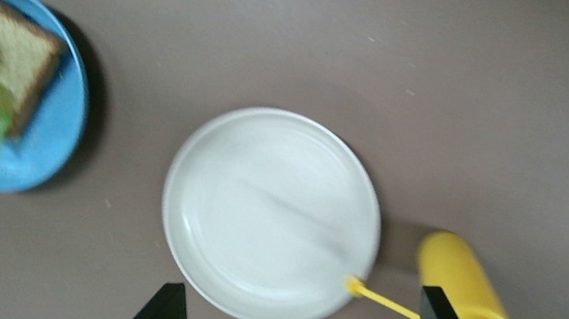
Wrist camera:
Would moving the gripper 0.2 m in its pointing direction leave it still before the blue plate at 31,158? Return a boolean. true
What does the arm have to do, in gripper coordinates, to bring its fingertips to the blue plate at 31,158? left by 28.8 cm, then up by 2.3 cm, then forward by 23.9 cm
